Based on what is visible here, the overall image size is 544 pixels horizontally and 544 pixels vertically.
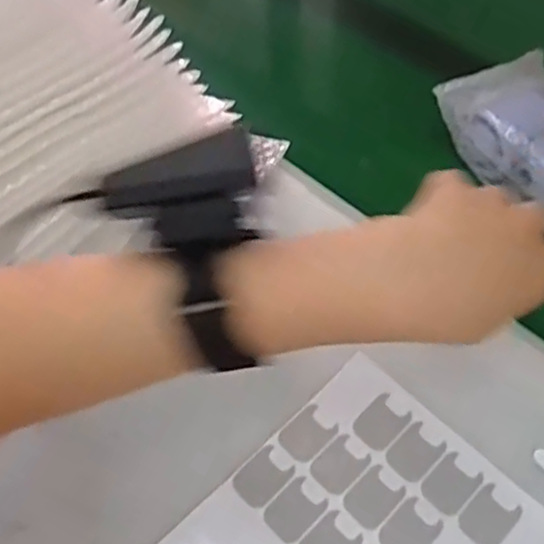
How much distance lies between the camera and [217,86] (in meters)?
1.156

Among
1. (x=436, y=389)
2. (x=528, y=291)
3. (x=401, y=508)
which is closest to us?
(x=528, y=291)

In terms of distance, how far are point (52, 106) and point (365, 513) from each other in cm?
31.1

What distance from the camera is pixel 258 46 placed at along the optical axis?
3.712 ft

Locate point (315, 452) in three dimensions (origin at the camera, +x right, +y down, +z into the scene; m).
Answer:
(0.026, 0.107, 0.401)

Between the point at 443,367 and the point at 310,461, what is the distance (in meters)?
0.123

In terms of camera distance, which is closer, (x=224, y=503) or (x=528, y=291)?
(x=528, y=291)

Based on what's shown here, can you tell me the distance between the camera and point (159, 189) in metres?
0.254

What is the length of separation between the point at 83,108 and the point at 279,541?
0.289 metres

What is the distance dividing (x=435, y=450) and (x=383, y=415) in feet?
0.120

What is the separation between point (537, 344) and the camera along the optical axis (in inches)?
17.48

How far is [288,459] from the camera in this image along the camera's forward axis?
0.398 meters

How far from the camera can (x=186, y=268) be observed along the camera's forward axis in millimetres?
266

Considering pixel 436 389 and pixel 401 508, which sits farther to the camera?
pixel 436 389

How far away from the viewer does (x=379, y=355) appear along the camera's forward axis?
0.469 metres

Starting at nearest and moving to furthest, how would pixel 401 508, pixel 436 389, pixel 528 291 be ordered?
pixel 528 291
pixel 401 508
pixel 436 389

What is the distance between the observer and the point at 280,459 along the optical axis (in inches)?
15.66

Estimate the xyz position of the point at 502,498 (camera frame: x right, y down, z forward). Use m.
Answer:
(0.131, 0.129, 0.381)

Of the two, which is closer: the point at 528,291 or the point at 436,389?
the point at 528,291

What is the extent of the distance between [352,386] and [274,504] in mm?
86

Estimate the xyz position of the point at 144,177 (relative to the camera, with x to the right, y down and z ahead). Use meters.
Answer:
(-0.048, -0.035, 0.253)

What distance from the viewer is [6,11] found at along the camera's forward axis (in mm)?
450
